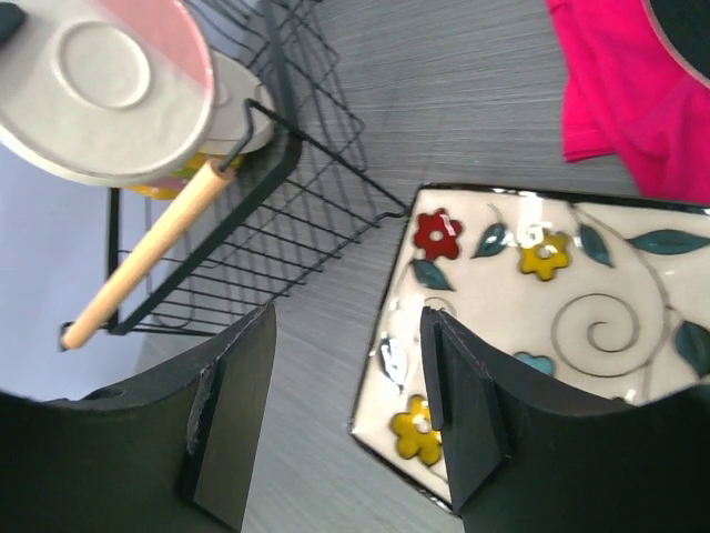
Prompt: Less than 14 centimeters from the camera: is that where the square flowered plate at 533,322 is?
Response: nope

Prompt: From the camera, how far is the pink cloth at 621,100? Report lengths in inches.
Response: 11.0 inches

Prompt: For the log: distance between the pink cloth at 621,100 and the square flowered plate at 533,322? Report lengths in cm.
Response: 15.6 centimeters

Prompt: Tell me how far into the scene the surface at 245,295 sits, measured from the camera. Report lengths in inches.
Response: 21.8 inches

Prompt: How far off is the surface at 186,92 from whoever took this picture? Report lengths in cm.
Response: 41.0 centimeters

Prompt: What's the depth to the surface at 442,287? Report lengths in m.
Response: 0.317 meters

